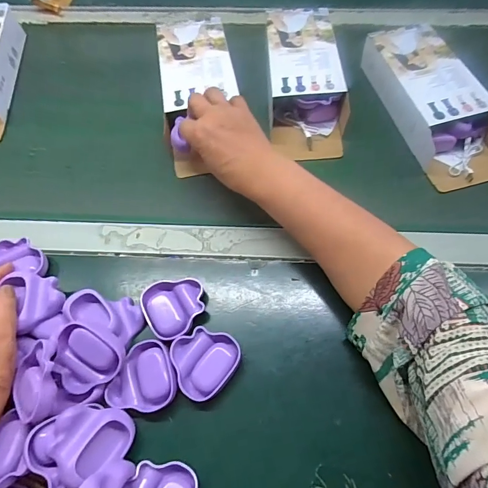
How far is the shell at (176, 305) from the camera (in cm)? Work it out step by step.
Edges: (140, 306), (205, 306)
Actual size ≈ 6.7 cm
Size in the image = 205 - 140 = 65 px
Focal length ≈ 370 px
Depth = focal length · actual size / size in the image = 370 · 6.7 / 65 = 38.1 cm
